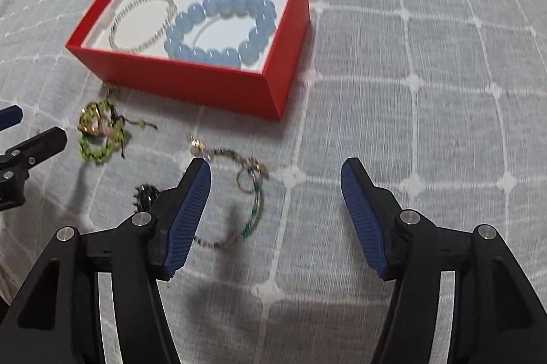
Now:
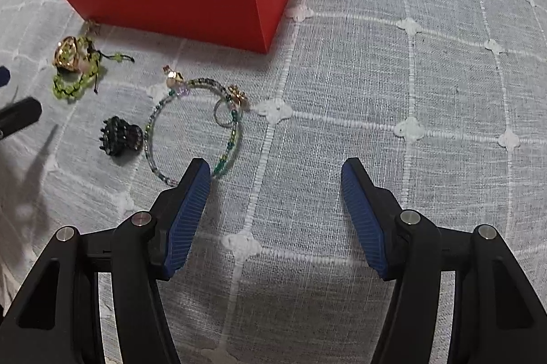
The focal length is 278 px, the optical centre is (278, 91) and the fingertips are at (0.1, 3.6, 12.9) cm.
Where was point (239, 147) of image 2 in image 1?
[261, 210]
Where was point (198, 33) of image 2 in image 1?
[214, 102]
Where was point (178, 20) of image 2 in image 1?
[196, 93]
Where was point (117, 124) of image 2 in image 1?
[149, 193]
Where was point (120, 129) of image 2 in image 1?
[152, 197]
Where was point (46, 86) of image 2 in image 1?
[73, 148]
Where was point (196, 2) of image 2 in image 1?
[213, 82]
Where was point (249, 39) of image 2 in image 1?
[263, 110]
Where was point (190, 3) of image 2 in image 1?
[206, 82]
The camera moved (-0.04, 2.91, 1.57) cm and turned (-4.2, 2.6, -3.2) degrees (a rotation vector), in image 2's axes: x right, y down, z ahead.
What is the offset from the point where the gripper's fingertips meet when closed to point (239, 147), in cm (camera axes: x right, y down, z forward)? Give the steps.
Match in image 1: (261, 210)
Lens distortion: too large to triangulate
Estimated depth ≈ 14.1 cm
Right of the camera = (x − centre x) × depth / focal length = (239 − 278) × 14.1 / 278 = -2.0 cm
Down from the camera = (y − centre y) × depth / focal length = (147 − 91) × 14.1 / 278 = 2.8 cm
From the fingertips = (right, down, depth) − fingertips = (-2.0, 2.8, 14.1) − (0.1, 3.6, 12.9) = (-2.1, -0.8, 1.2) cm
Is that point where the fingertips would close? maybe
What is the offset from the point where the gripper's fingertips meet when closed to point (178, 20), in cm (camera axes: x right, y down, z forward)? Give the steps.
Match in image 1: (196, 93)
Lens distortion: too large to triangulate
Estimated depth ≈ 16.0 cm
Right of the camera ≈ -6.2 cm
Down from the camera ≈ -4.4 cm
From the fingertips = (right, down, depth) − fingertips = (-6.2, -4.4, 16.0) − (0.1, 3.6, 12.9) = (-6.3, -8.0, 3.1) cm
Is that point where the fingertips would close? no
